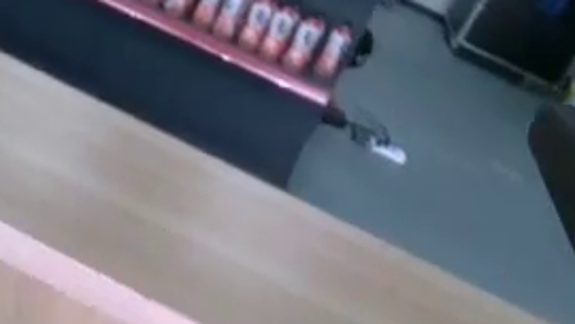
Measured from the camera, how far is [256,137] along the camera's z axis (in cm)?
219.8

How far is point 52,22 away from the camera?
210.3 cm

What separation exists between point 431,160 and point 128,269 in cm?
309.8

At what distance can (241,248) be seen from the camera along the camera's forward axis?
1.333ft

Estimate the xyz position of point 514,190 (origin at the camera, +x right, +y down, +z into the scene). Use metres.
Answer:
(1.055, 0.138, 3.455)

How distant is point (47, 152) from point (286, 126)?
1.78 meters

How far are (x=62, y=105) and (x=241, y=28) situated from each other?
160.3 centimetres

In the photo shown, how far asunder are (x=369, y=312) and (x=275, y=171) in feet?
5.96

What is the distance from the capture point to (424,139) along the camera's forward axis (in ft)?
11.57

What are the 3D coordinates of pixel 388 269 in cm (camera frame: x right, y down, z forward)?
(6.3, 7.0, 46.3)

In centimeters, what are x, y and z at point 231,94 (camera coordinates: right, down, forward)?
(-18.2, -20.5, 213.5)

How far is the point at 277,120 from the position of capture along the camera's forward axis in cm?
215.9

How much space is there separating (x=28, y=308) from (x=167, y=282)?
0.25 meters

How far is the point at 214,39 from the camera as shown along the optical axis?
1.98m

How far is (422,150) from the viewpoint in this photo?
134.16 inches

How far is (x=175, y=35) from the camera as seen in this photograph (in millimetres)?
1984

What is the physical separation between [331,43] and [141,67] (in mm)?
585

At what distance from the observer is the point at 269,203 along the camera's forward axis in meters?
0.46
